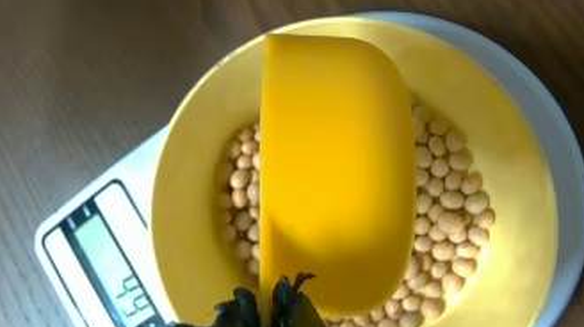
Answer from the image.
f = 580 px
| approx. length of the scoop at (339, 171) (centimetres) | 6 |
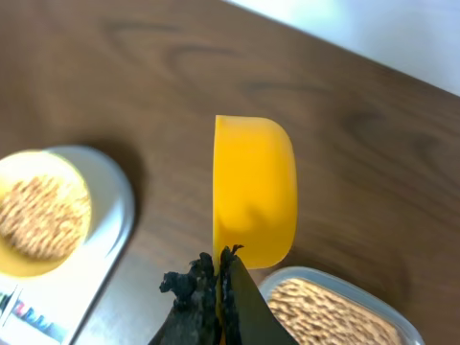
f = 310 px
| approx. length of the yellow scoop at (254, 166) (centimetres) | 6 |
